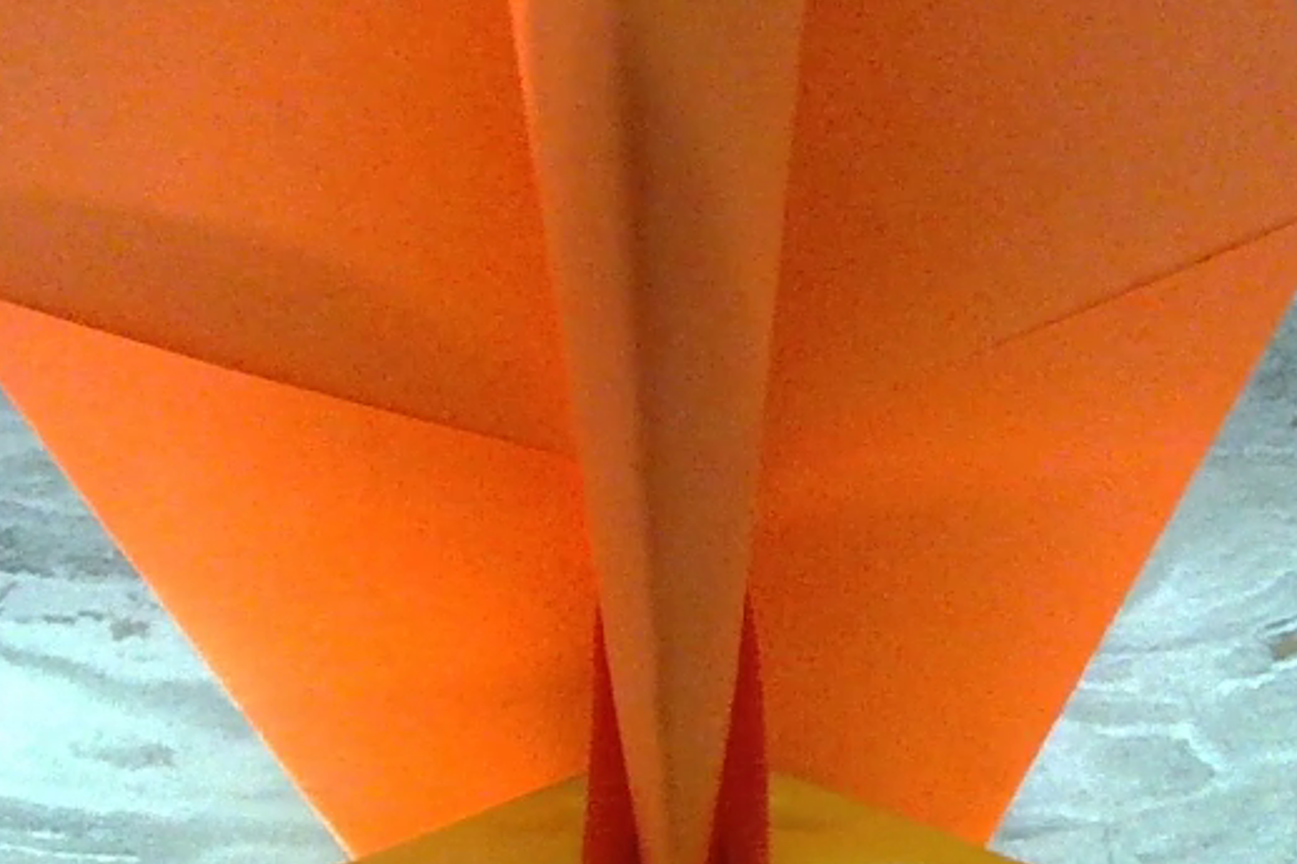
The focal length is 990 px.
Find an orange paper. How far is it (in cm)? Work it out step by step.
Location: (497, 249)
Opposite edges: (51, 447), (1205, 447)
Apparent size = 1205 - 51 = 1154 px
Real size: about 9.5 cm
Distance from the camera = focal length * real size / apparent size = 990 * 9.5 / 1154 = 8.1 cm
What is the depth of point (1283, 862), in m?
0.100
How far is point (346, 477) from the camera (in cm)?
7.9
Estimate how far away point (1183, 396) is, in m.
0.082
